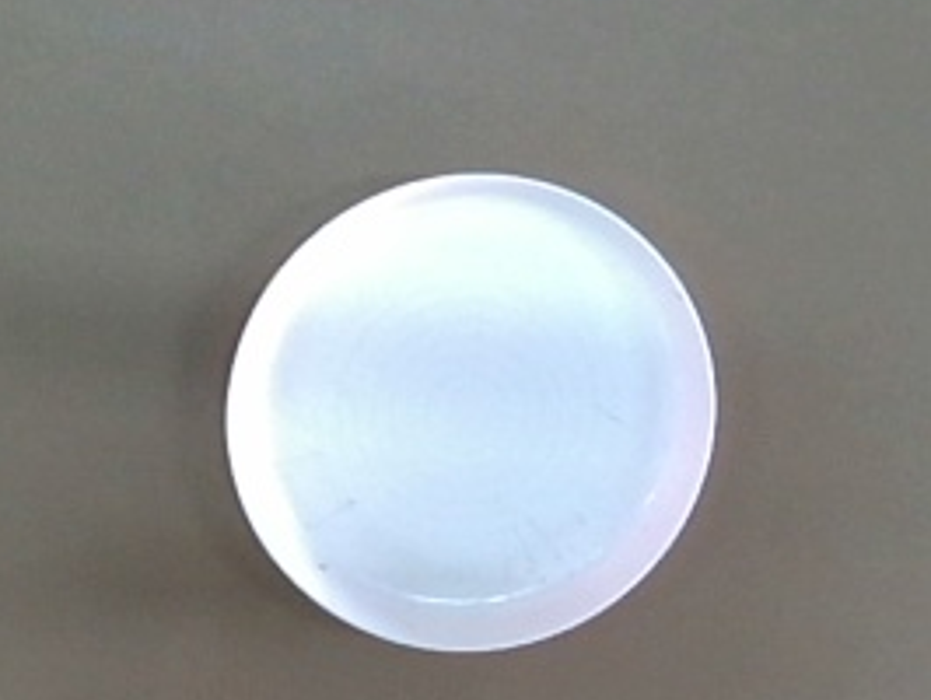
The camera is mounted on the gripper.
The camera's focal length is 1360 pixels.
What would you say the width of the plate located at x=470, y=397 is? 18.3 centimeters
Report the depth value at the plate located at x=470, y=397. 51.8 centimeters
